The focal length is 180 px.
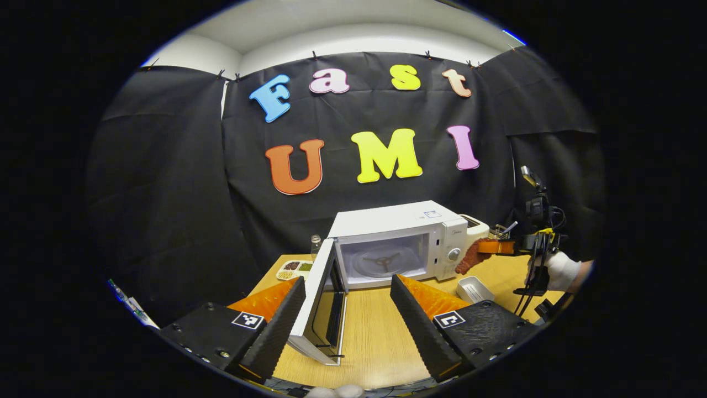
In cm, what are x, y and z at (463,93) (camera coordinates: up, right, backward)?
(79.7, 71.7, -75.5)

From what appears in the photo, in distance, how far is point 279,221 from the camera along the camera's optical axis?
85.8cm

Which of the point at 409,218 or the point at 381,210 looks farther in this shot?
the point at 381,210

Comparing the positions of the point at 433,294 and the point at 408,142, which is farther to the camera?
the point at 408,142

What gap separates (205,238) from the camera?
0.63m

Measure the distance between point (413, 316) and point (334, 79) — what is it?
43.56 inches

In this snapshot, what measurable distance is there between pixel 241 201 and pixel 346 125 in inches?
28.42

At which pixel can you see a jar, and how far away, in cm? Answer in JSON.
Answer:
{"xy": [314, 242], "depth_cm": 55.6}

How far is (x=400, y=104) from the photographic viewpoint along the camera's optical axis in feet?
2.67

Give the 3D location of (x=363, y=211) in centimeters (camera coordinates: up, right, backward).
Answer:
(-4.3, 4.5, -66.4)

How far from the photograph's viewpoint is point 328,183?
86.4 cm

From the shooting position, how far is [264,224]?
2.830 ft

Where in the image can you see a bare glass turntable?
[384,261]

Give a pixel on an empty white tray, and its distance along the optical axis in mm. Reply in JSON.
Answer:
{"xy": [476, 287], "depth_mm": 381}

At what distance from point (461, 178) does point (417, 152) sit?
31.1cm

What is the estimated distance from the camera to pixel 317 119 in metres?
0.81

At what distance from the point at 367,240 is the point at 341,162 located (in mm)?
536

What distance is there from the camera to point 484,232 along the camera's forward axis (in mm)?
491

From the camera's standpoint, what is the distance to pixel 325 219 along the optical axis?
0.88 m

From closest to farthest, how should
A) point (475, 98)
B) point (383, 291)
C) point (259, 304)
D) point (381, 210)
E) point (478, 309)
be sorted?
point (478, 309) < point (259, 304) < point (383, 291) < point (381, 210) < point (475, 98)

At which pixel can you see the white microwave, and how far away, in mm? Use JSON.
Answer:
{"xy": [397, 220], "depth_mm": 517}
